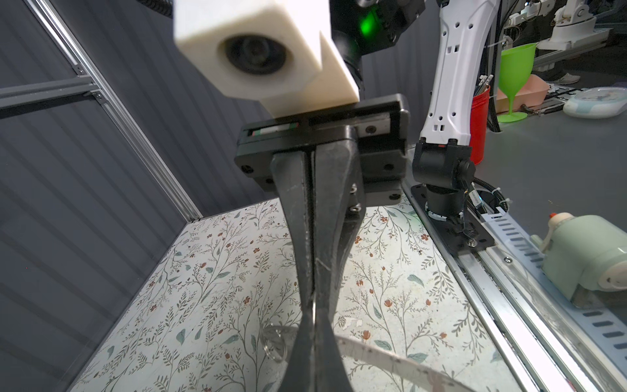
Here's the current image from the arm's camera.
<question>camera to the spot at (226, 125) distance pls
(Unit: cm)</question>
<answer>67.0 centimetres</answer>
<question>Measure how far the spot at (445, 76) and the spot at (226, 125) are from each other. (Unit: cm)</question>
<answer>57.6 centimetres</answer>
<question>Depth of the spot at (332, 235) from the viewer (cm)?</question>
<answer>10.5 centimetres</answer>
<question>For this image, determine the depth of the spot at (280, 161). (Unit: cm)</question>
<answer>12.0 centimetres</answer>
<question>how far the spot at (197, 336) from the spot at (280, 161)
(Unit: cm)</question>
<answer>43.7 centimetres</answer>
